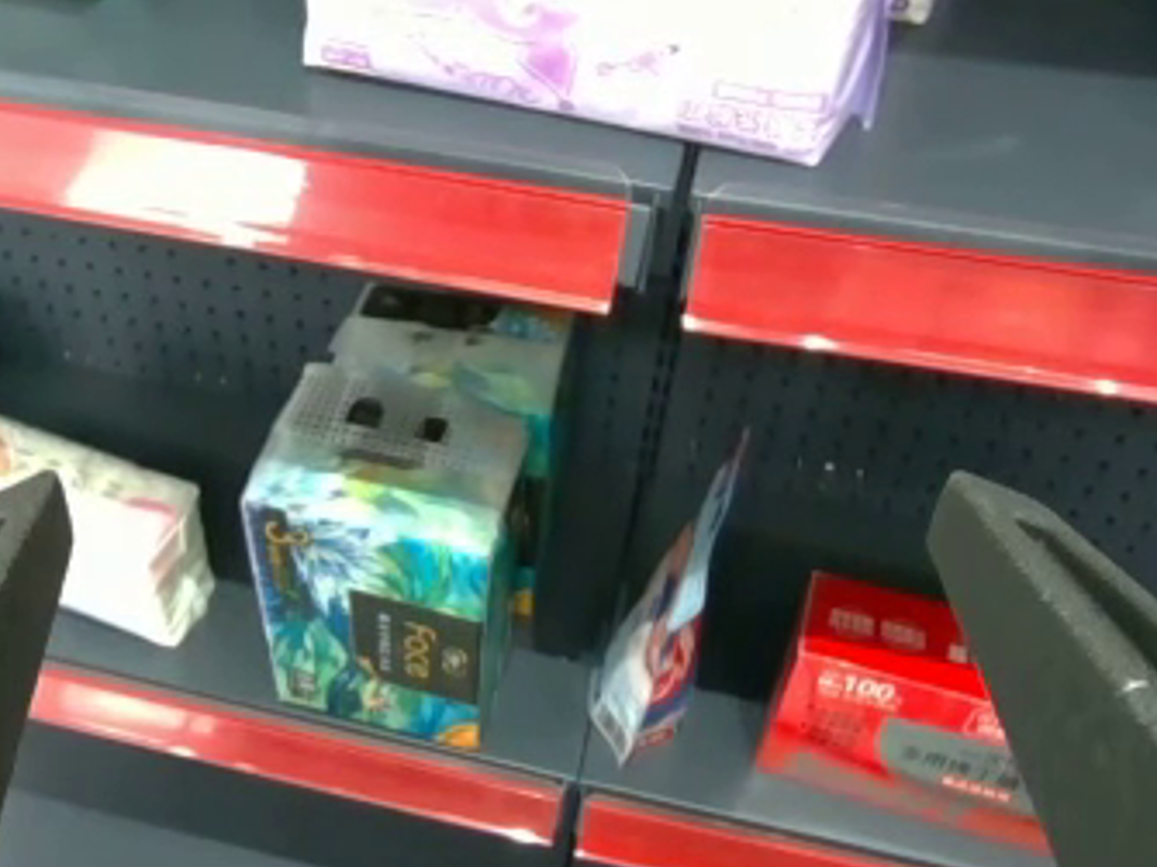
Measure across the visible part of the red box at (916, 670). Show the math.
True size: about 10.4 cm
Edges: (896, 779), (930, 599)
Size in the image = sqrt((930 - 896)^2 + (779 - 599)^2) = 183 px
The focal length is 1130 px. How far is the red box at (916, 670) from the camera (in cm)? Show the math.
Depth = focal length * true size / size in the image = 1130 * 10.4 / 183 = 64.2 cm
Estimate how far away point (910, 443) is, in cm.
75.3
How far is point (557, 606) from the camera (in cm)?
75.0
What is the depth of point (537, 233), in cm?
39.3
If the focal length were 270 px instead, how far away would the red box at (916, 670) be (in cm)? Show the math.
Depth = focal length * true size / size in the image = 270 * 10.4 / 183 = 15.3 cm
